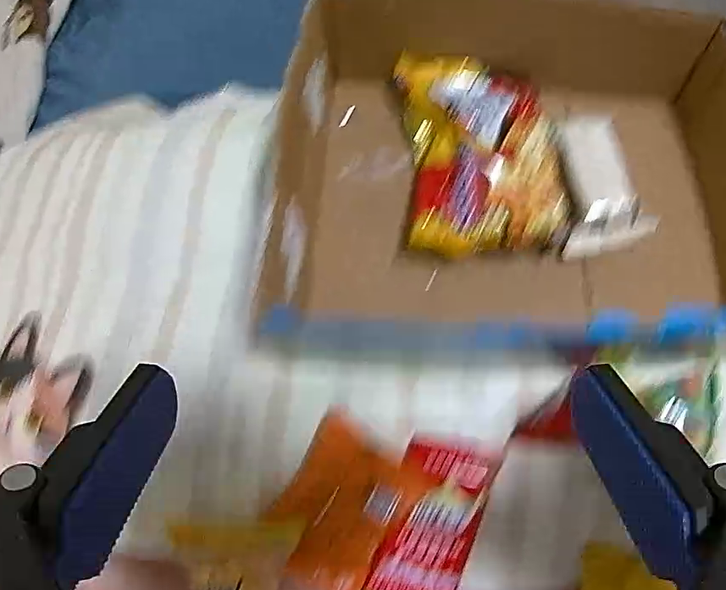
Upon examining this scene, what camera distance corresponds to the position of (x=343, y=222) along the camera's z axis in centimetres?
37.4

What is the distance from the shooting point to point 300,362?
0.34 metres

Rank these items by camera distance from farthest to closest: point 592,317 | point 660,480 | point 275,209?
point 592,317, point 275,209, point 660,480

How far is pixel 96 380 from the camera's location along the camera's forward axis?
0.33 m

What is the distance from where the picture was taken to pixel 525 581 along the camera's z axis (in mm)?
287

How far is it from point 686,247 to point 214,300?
0.36 meters

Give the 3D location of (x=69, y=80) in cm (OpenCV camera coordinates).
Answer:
(-63.7, -43.8, 91.5)

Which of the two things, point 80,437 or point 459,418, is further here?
point 459,418

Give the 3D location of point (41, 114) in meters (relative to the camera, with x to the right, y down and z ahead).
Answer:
(-0.670, -0.348, 0.876)

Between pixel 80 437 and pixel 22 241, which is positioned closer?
pixel 80 437

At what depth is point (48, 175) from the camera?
378 mm

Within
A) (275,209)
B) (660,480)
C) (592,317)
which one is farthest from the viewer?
(592,317)

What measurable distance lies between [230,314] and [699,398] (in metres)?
0.34

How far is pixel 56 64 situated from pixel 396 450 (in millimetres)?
1114

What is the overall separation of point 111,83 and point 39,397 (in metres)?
0.83

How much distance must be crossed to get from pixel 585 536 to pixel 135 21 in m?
1.23

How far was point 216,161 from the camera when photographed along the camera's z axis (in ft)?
1.26

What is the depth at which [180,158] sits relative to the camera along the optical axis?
14.95 inches

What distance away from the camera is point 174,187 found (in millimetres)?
373

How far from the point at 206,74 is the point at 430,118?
0.72 meters

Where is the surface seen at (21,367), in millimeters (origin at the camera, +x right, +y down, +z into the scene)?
(-252, 62, 323)

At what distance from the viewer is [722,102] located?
329mm

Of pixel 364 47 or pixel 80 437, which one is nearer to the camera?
pixel 80 437
